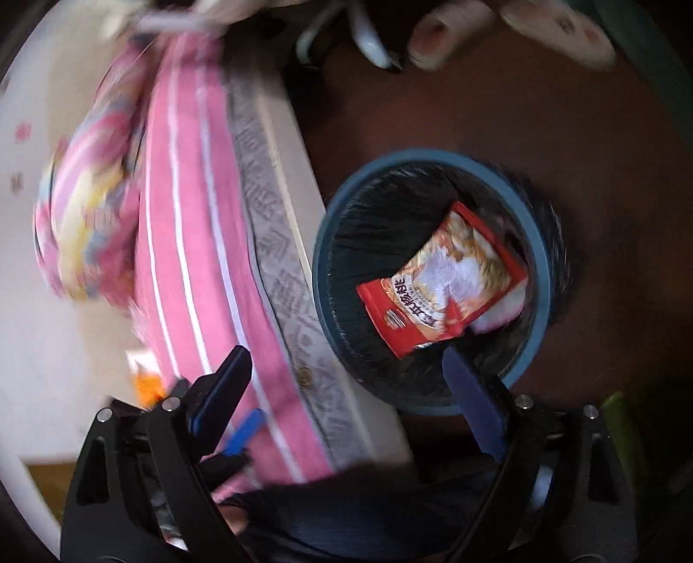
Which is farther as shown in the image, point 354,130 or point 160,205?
point 354,130

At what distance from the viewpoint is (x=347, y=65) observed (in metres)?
0.602

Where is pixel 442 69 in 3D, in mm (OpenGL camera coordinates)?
(217, 478, -440)

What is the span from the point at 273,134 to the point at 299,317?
0.400m

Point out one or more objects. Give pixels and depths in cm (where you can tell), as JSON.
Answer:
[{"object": "pink striped bedcover", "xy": [194, 243], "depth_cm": 34.2}, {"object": "bin", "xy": [434, 276]}]

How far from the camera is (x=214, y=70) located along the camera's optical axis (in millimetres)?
443

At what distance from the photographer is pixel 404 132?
532 mm

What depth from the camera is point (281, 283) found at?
16.94 inches

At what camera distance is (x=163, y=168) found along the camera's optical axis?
35.1cm

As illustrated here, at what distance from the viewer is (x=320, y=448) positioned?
36.0cm

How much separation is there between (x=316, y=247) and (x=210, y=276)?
159 millimetres

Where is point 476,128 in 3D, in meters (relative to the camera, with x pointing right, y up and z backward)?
(0.261, 0.301, -0.428)

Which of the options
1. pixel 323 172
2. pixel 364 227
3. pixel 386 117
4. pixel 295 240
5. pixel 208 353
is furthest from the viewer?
pixel 323 172

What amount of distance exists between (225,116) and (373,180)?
394 millimetres

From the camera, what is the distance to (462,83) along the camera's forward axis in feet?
1.382

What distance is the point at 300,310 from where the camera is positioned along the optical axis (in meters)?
0.432

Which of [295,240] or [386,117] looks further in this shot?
[386,117]

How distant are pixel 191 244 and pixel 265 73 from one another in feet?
1.898
